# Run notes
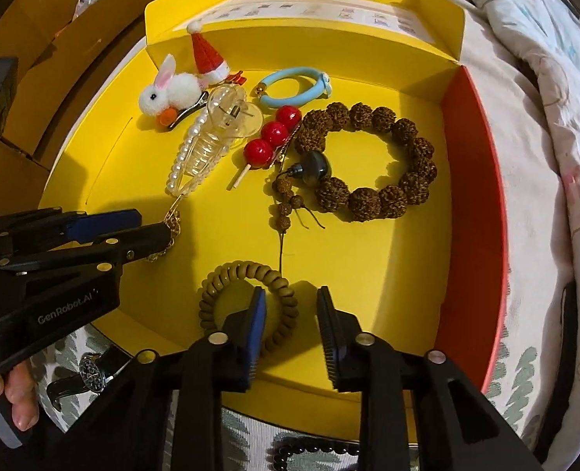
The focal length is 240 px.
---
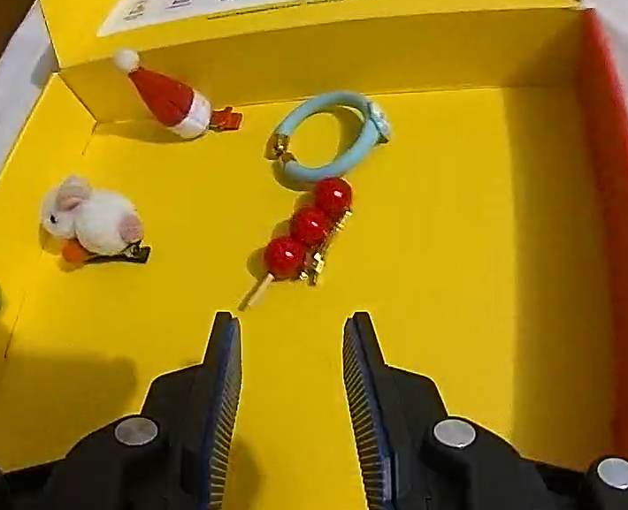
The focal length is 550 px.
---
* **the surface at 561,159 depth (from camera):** 248 mm
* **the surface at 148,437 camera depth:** 77 mm
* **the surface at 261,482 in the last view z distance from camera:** 215 mm
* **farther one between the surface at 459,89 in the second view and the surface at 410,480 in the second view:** the surface at 459,89 in the second view
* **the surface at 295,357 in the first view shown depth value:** 122 mm
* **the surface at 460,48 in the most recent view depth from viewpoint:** 262 mm
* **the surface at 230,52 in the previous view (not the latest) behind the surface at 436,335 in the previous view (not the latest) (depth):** 63 mm
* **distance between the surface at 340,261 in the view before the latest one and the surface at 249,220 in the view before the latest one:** 60 mm
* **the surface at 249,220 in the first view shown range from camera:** 148 mm
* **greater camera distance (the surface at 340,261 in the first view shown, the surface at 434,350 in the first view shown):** the surface at 340,261 in the first view shown
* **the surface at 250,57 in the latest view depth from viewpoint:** 292 mm
